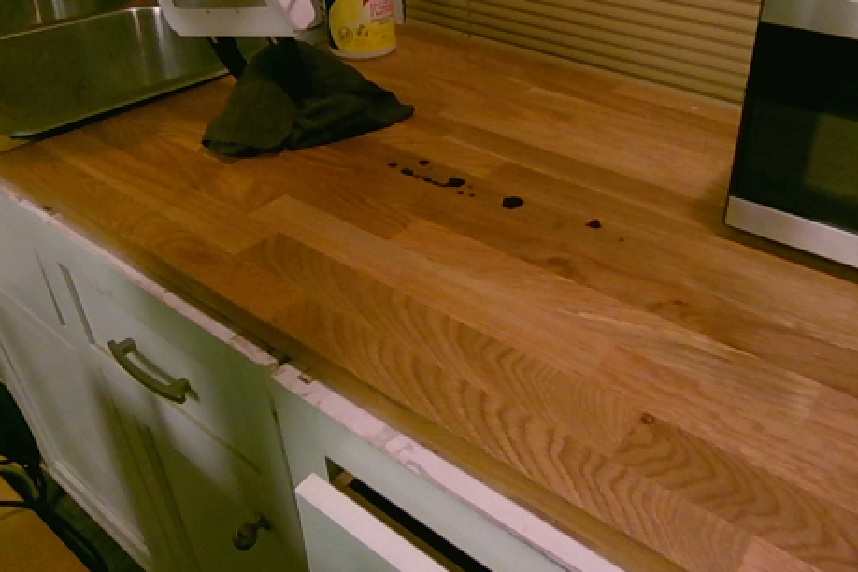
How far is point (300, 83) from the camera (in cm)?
89.8
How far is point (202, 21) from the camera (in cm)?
86.2
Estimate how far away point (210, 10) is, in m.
0.843
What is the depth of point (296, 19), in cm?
80.6
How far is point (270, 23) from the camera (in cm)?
82.0
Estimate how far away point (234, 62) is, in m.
0.910
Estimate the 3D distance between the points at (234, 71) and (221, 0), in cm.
11.1
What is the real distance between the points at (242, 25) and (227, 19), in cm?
2.0
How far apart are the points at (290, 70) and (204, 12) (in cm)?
11.4
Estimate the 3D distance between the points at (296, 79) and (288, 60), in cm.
2.9
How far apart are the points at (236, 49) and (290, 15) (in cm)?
15.0
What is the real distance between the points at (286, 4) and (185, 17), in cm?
16.0
